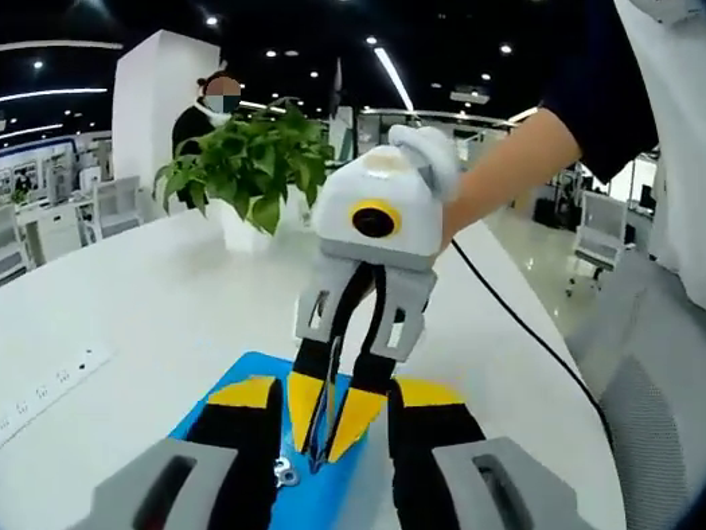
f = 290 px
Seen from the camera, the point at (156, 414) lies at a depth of 7.7 in.
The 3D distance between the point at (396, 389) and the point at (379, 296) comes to 3.4 in.
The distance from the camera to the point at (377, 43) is 124.5 in.
